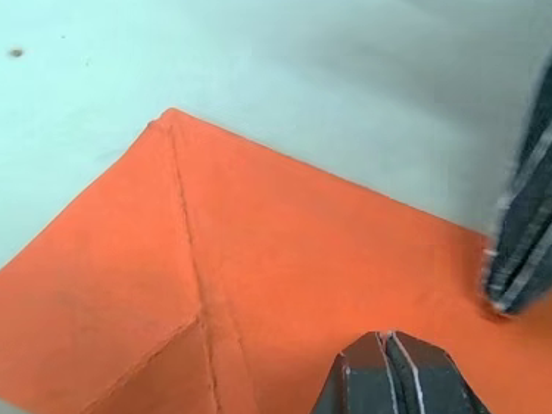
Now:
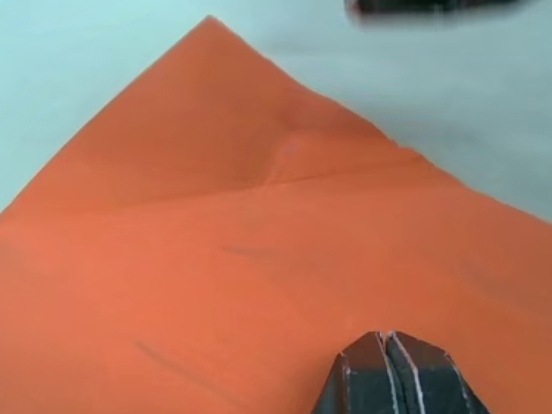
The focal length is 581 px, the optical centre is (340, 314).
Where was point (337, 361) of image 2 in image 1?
on the gripper
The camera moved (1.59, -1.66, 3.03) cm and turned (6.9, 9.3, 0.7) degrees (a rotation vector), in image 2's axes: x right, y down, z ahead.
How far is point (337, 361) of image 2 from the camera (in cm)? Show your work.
Same point in image 1: it moves with the camera, so can't triangulate
Depth by eye ≈ 7.9 cm
